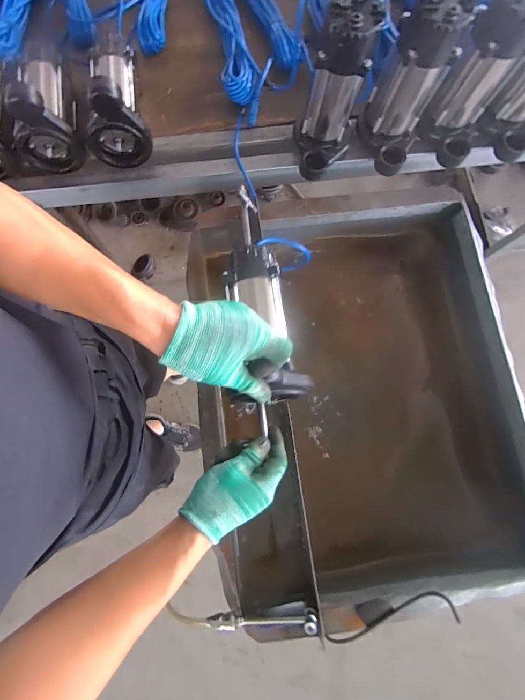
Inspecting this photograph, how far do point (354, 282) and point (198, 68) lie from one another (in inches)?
23.59

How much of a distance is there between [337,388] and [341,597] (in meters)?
0.383

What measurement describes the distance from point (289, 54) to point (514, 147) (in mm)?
498

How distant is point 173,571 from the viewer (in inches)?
12.86

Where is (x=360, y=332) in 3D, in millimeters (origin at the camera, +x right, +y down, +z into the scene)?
(210, -43, 732)

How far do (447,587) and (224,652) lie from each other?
1073 millimetres

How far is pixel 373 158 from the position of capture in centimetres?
68.1

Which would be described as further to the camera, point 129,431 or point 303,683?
point 303,683

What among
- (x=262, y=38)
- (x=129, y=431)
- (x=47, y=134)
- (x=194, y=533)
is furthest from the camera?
(x=262, y=38)

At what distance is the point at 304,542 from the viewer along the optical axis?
0.548 metres

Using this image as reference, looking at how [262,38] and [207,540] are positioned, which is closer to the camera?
[207,540]

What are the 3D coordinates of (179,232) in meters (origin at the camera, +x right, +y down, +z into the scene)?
(-0.386, -0.537, 1.411)

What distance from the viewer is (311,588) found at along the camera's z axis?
53.1 centimetres

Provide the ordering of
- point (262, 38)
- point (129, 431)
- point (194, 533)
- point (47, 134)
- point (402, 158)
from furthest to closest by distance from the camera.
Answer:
point (262, 38)
point (402, 158)
point (47, 134)
point (129, 431)
point (194, 533)

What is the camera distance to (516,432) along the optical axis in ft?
2.168

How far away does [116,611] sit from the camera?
303 mm

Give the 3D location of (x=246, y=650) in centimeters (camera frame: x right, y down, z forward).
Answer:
(-7.0, 108.2, 119.5)

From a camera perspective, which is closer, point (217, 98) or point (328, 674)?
point (217, 98)

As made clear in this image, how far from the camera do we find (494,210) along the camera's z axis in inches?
59.21

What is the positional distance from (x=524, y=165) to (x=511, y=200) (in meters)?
0.146

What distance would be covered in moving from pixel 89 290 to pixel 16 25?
862 mm

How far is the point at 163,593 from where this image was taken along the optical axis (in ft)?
1.055

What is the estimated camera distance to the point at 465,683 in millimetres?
1209
